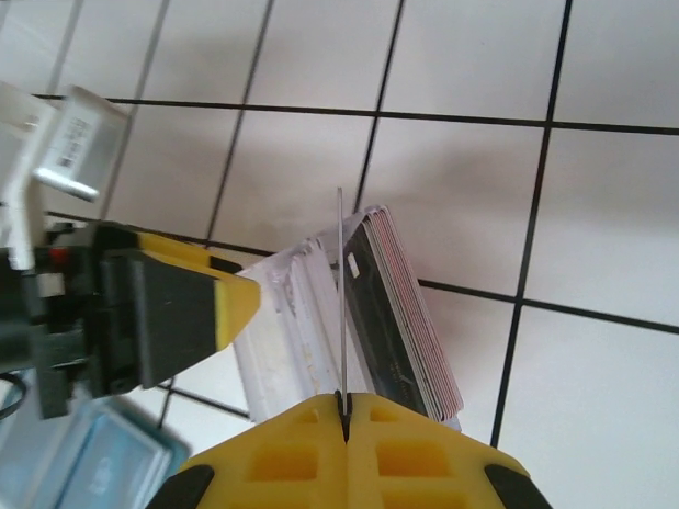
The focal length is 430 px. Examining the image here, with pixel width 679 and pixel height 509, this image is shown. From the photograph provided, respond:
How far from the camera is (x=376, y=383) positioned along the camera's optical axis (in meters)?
0.177

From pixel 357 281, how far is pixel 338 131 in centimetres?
13.2

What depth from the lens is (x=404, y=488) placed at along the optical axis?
57 mm

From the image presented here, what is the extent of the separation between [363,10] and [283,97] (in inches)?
3.09

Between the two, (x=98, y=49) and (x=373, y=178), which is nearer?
(x=373, y=178)

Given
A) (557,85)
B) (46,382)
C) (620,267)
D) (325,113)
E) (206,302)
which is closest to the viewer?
(46,382)

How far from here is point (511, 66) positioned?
25.3 centimetres

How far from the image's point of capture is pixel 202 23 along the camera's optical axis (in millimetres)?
335

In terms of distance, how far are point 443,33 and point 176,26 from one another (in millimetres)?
212

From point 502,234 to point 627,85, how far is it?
0.338 feet

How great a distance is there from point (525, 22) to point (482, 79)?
0.042m

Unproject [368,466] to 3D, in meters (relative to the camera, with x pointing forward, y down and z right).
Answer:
(0.063, 0.031, 0.004)

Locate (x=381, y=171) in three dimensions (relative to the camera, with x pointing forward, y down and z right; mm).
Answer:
(266, -51, 26)

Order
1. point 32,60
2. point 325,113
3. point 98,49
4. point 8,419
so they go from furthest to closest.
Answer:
point 32,60, point 98,49, point 8,419, point 325,113

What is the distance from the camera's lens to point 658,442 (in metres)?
0.198

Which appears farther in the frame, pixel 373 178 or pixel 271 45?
pixel 271 45

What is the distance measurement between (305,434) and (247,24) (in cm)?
32.6

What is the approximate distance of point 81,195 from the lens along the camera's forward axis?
0.180m

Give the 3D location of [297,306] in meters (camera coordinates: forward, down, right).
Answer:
(0.209, 0.025, -0.020)

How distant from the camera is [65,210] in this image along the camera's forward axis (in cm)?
34.3

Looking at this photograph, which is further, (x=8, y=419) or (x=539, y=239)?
(x=8, y=419)

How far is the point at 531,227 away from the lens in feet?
0.766

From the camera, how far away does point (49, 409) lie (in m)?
0.166
